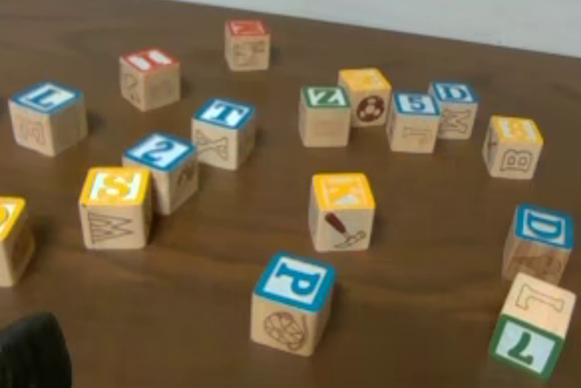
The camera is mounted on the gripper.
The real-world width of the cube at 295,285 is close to 3 centimetres.
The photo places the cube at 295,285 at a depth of 28 centimetres.
